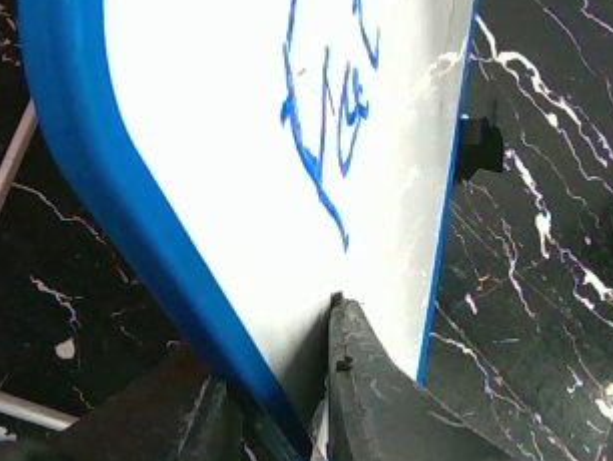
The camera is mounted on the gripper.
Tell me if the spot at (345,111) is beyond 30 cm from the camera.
nope
